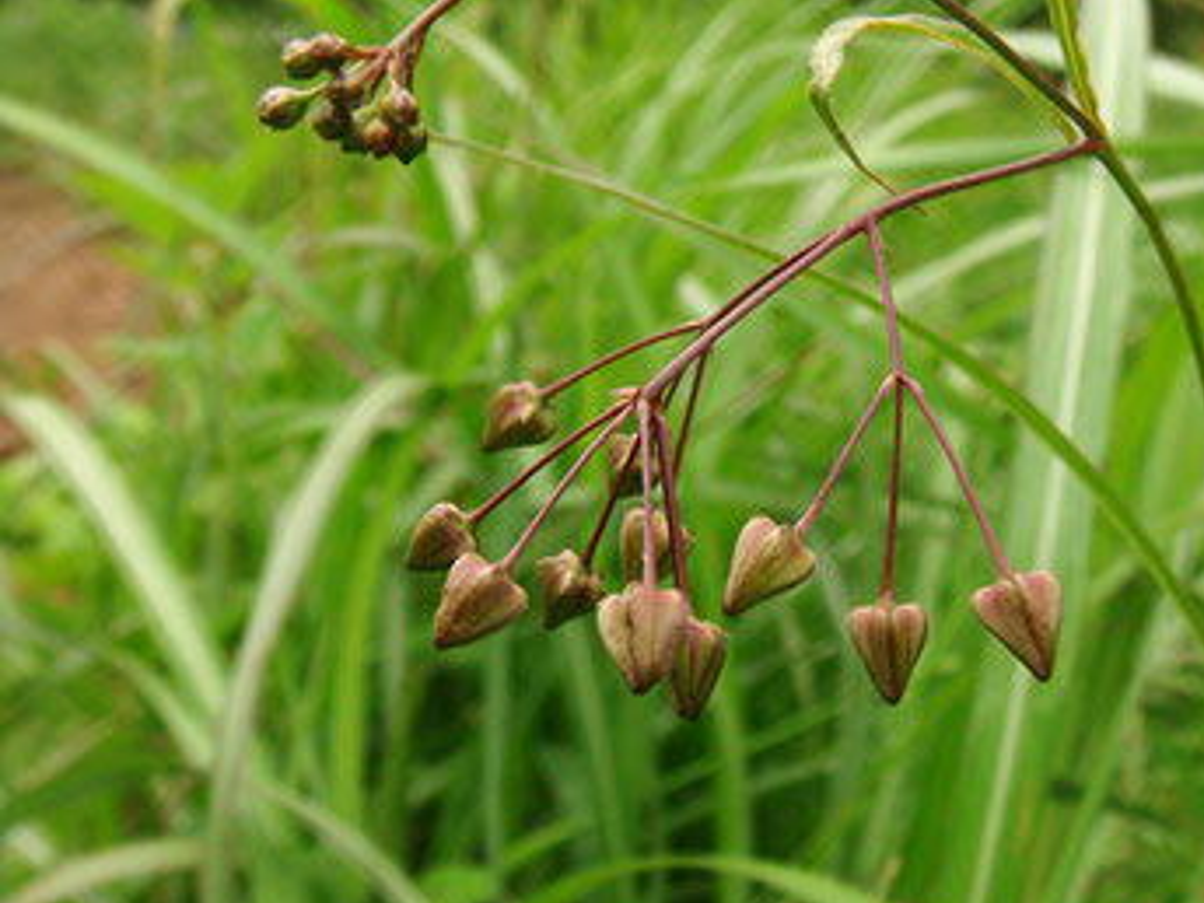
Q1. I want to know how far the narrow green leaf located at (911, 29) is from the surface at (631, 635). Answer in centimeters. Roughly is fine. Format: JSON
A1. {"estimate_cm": 4}

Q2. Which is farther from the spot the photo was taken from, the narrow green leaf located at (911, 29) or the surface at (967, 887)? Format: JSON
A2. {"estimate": "surface at (967, 887)"}

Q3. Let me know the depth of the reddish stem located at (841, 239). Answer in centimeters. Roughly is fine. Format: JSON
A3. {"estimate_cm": 14}

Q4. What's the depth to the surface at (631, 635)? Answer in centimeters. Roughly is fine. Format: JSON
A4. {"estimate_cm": 14}

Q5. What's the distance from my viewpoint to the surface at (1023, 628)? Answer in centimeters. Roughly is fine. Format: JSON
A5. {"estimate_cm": 15}

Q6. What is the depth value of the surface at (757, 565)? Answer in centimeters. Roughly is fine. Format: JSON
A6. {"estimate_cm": 15}

